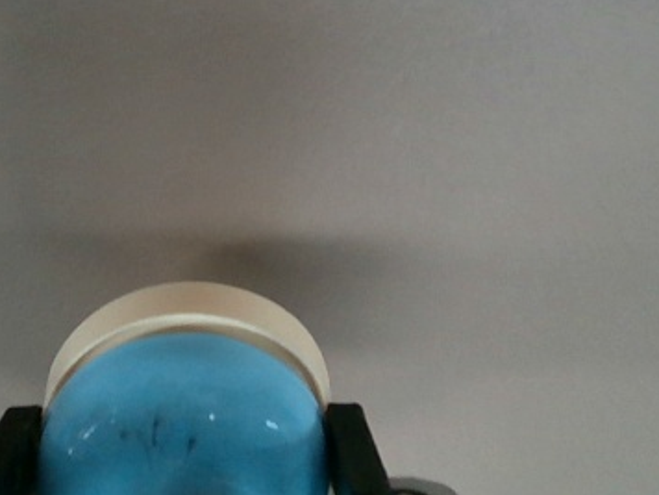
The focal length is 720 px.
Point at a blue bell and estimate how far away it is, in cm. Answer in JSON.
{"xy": [184, 466], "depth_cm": 12.3}
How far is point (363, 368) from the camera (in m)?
0.192
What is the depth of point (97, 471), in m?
0.125
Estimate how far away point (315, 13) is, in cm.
14.8
